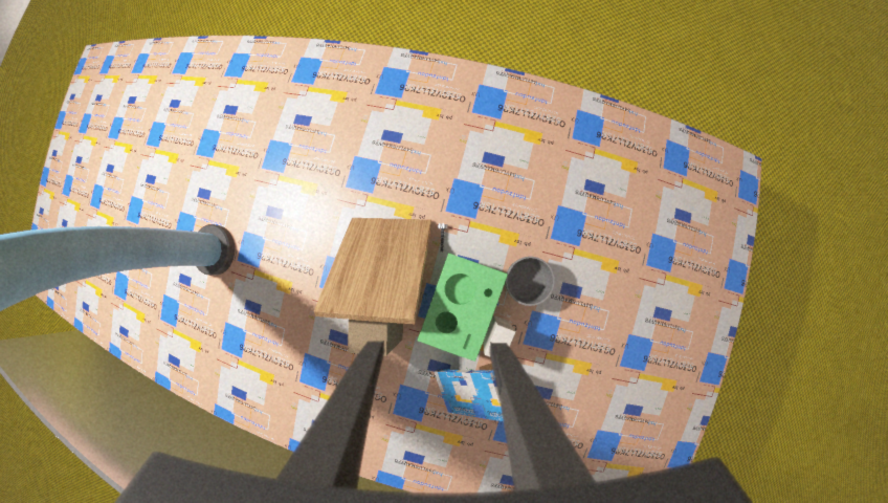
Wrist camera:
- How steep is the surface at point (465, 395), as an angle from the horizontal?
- 51 deg
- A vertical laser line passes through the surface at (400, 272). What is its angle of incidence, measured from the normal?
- 46 deg
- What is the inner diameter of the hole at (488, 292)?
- 0.01 meters
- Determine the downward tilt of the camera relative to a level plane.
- 85 deg
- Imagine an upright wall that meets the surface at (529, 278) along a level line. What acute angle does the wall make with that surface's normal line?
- 0 deg
